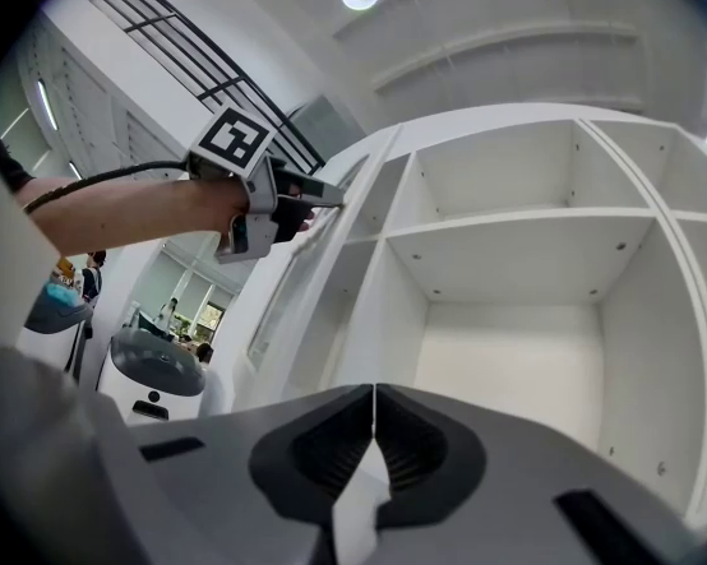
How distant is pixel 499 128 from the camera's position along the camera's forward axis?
0.286 meters

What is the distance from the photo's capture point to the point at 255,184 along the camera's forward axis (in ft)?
0.549

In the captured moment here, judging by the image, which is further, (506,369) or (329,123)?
(329,123)

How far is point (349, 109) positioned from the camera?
2673mm

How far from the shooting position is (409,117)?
128.67 inches

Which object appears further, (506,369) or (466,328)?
(466,328)

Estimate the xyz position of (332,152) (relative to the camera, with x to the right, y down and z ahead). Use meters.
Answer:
(-0.484, -2.679, 3.569)

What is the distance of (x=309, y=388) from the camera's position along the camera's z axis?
50.8 cm

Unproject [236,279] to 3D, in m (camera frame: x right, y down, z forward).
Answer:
(-2.844, -0.069, 4.397)

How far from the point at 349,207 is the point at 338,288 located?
14.33 inches

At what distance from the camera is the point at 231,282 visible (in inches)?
174.51

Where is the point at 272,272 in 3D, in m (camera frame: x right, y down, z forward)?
(-0.572, -0.072, 1.324)

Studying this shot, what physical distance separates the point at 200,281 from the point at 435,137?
5646 mm

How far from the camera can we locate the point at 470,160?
38.2 centimetres

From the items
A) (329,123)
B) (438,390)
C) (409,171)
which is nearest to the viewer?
(438,390)

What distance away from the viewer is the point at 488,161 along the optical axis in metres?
0.362

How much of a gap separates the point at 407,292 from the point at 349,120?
3788 millimetres

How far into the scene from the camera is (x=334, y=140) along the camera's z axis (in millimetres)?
3321

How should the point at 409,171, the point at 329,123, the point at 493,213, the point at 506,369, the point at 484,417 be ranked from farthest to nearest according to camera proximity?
the point at 329,123, the point at 493,213, the point at 409,171, the point at 506,369, the point at 484,417

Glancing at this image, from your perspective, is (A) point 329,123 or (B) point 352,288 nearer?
(B) point 352,288

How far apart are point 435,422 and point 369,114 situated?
450.3 centimetres

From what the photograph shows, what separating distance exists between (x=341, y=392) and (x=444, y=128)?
1500 millimetres

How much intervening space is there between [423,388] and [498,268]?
0.282m
